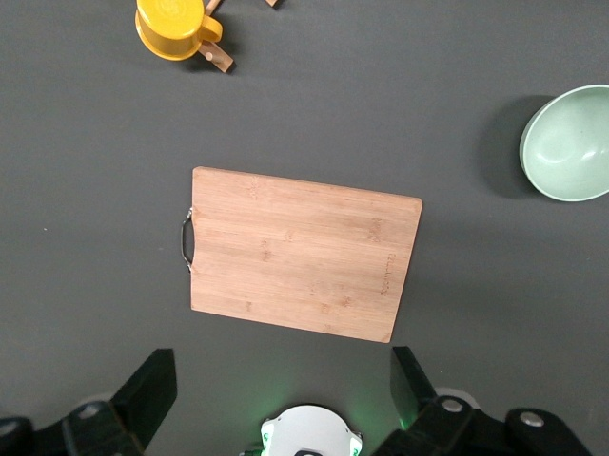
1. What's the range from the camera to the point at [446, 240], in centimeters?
I'd estimate 53.7 centimeters.
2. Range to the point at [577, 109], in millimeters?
450 millimeters from the camera.
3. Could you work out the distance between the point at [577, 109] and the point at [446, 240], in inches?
Approximately 8.9 inches.
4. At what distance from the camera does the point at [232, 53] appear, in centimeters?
48.8 centimeters from the camera.
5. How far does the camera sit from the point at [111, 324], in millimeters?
Close to 649 millimeters.
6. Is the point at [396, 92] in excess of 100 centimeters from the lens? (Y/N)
N
